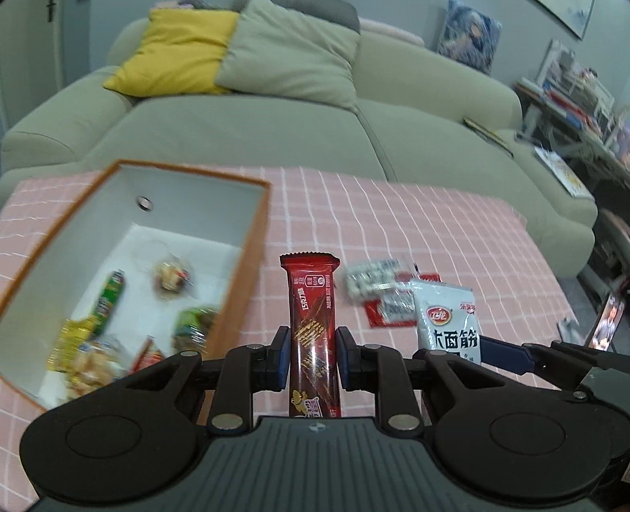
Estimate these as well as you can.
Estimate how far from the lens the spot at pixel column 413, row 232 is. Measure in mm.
502 millimetres
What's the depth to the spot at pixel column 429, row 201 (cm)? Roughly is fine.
60 centimetres
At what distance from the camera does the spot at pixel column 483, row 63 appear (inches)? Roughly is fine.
43 inches
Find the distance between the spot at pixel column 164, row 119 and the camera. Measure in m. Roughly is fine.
0.64 metres
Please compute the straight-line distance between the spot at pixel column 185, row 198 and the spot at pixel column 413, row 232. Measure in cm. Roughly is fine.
37 centimetres
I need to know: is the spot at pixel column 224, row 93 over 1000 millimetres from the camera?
no
